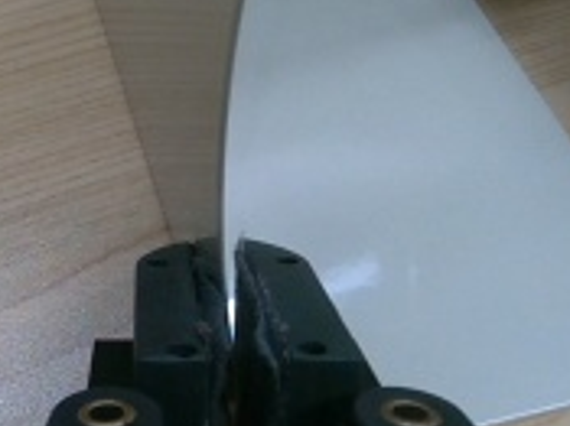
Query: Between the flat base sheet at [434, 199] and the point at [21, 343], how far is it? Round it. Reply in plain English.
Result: approx 3in
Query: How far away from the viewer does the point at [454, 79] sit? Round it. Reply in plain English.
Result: That's 6in.
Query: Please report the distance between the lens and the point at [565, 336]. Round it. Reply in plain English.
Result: Somewhere near 5in.
